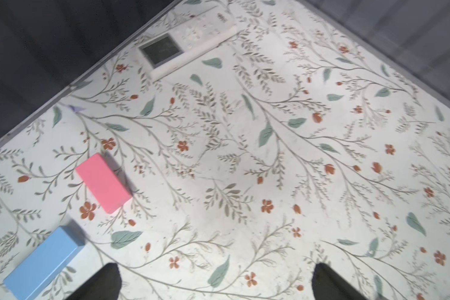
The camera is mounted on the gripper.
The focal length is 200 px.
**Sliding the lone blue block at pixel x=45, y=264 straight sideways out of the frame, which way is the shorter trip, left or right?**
left

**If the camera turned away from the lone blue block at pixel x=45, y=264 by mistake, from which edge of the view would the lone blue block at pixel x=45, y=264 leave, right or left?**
left

